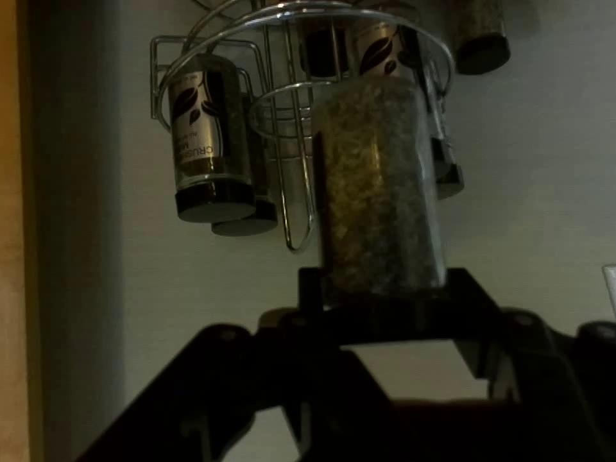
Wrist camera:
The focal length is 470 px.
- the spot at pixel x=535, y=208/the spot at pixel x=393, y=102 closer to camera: spot at pixel x=393, y=102
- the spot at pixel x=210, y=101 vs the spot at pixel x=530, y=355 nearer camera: spot at pixel x=530, y=355
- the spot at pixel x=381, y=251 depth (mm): 150
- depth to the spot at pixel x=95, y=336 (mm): 326
